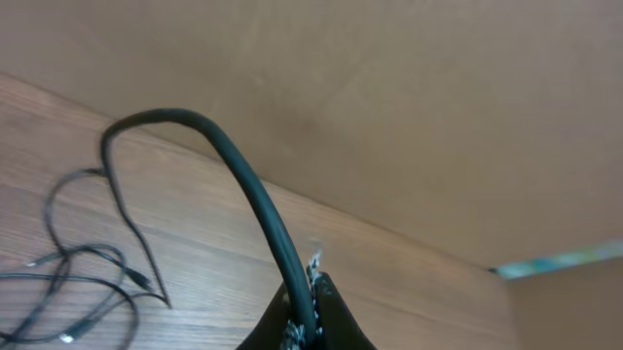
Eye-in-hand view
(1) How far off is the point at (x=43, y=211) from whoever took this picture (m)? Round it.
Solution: 0.44 meters
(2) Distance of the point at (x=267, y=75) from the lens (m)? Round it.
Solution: 0.44 meters
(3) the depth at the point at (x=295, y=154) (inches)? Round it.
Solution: 22 inches
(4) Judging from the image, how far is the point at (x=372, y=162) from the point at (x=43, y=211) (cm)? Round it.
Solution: 50 centimeters
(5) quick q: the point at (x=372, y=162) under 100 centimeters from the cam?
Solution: Yes
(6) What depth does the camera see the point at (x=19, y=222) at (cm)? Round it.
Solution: 42 centimeters
